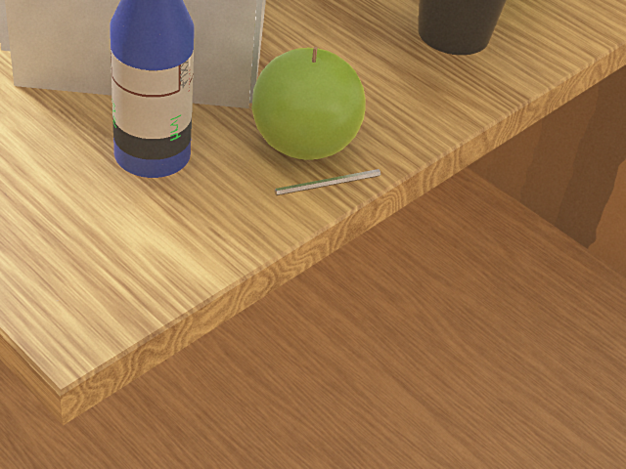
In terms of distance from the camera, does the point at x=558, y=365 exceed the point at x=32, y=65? Yes.
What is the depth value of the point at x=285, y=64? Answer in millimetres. 709 millimeters.
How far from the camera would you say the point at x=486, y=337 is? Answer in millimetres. 1766 millimeters.
